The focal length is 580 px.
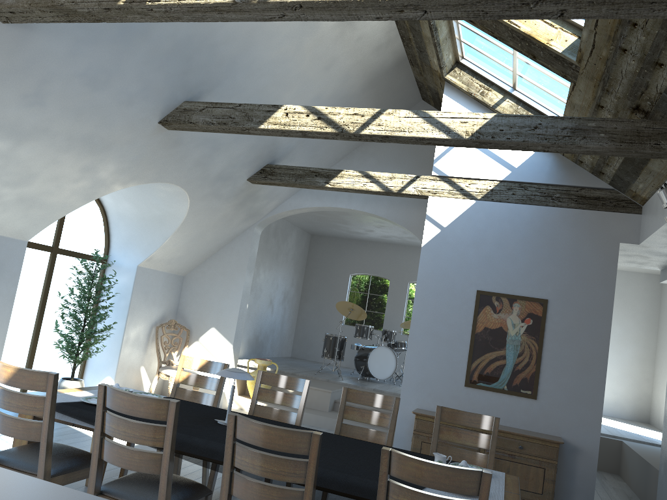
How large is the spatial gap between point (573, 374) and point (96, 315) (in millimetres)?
5557

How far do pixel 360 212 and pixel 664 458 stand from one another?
15.5ft

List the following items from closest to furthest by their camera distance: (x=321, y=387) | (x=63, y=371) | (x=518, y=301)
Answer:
1. (x=518, y=301)
2. (x=63, y=371)
3. (x=321, y=387)

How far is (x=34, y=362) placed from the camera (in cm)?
693

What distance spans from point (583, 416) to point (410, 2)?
469 centimetres

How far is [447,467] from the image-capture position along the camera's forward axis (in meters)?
2.38

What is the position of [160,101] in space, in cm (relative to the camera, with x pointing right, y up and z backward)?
(-159, 136, -530)

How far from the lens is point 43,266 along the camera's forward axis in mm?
6895

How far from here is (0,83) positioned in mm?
4221

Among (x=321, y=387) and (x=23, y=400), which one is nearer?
(x=23, y=400)

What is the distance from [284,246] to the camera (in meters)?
12.5

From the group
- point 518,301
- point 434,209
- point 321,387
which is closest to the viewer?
point 518,301

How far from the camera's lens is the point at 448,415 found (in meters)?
4.34

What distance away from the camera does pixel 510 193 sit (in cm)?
641

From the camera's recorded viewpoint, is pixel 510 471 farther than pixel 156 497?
Yes

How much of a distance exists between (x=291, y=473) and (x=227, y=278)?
6.22 metres

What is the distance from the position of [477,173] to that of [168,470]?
485 cm

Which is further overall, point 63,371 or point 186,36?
point 63,371

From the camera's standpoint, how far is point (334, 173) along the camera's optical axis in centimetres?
706

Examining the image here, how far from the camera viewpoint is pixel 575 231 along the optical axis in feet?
20.1

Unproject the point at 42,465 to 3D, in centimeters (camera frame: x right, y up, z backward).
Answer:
(-154, -114, -305)

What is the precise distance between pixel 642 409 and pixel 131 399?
1127cm

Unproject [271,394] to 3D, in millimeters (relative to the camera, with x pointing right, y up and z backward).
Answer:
(-512, -1193, -4756)
